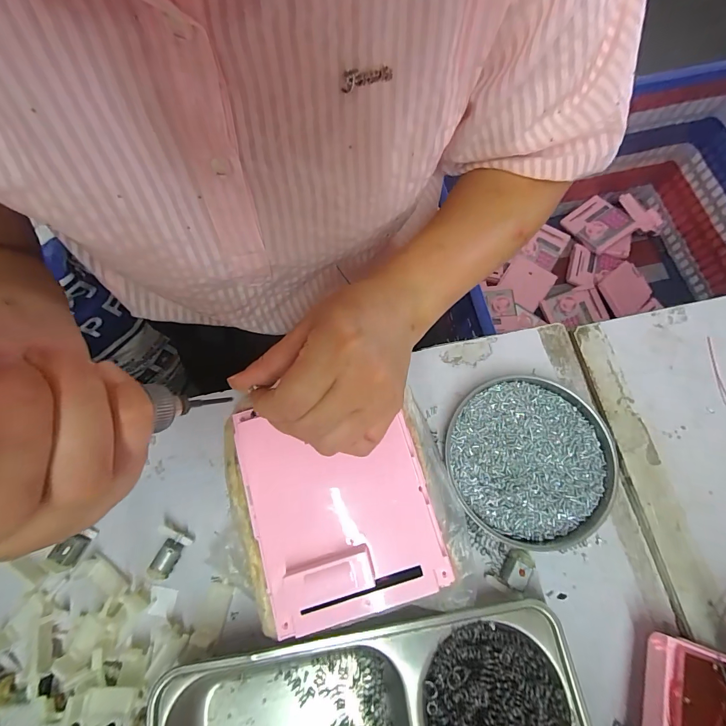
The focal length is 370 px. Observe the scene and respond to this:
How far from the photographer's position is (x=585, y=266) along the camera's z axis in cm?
106.5

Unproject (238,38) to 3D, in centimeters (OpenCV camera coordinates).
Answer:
(-5.6, -14.6, 16.5)

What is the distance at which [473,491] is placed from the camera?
11.91 inches

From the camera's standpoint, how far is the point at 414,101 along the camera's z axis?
206 mm

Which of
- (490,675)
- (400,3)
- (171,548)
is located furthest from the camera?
(171,548)

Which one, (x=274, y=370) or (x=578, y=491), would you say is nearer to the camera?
(x=274, y=370)

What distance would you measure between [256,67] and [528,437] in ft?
1.037

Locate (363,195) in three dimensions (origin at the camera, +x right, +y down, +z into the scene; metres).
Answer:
(0.000, -0.111, 0.242)

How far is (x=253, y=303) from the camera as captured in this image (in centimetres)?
30.7

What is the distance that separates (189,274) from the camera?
246 mm

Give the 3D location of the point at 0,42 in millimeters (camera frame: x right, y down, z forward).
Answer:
(-138, -122, 139)

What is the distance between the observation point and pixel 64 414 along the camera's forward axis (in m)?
0.107

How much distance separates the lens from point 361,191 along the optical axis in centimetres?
24.0

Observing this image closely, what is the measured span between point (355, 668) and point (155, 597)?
16.8 centimetres

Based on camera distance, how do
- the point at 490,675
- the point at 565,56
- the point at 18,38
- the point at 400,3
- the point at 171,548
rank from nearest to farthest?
the point at 18,38, the point at 400,3, the point at 565,56, the point at 490,675, the point at 171,548

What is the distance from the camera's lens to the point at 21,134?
0.521 feet

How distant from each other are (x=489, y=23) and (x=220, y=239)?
18.8 centimetres

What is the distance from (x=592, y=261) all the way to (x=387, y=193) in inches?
41.55

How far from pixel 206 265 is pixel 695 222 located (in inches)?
52.86

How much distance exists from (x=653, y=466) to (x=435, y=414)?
0.612 ft

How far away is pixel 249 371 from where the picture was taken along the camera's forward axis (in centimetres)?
22.6

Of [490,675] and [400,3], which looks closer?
[400,3]

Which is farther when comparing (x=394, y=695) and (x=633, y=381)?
(x=633, y=381)
